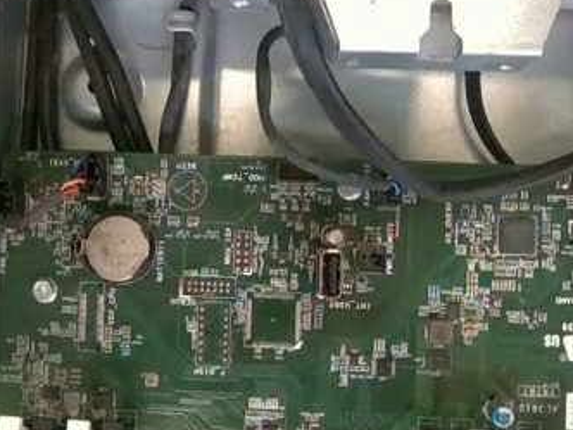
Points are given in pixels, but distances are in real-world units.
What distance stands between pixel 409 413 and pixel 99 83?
5.68 inches

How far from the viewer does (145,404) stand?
0.209 m

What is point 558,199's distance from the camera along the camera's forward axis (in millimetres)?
216

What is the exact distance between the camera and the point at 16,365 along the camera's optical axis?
20.9 cm

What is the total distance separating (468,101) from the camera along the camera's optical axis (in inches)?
8.76

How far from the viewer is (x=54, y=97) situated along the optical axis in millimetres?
228

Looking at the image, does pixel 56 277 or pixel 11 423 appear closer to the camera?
pixel 11 423

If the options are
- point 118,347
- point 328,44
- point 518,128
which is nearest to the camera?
point 328,44

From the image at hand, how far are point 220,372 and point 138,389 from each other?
0.026 meters

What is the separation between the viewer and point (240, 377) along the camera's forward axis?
8.28 inches

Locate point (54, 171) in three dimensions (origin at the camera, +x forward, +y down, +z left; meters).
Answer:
(0.213, -0.014, 0.074)

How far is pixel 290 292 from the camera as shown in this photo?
8.36 inches

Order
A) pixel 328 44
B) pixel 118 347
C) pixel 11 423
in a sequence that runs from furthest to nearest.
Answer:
pixel 118 347, pixel 11 423, pixel 328 44

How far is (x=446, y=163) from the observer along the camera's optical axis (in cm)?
21.6

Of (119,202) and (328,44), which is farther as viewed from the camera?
(119,202)

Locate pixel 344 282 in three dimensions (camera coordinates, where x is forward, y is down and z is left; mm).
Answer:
(213, 21, -18)

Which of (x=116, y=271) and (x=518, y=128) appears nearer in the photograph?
(x=116, y=271)

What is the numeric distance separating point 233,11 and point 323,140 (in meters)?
0.054

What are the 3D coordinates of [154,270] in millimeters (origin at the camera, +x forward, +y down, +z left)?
(212, 17, 41)

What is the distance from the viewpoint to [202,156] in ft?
0.704

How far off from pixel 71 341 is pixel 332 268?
0.277ft

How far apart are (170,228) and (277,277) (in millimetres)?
37
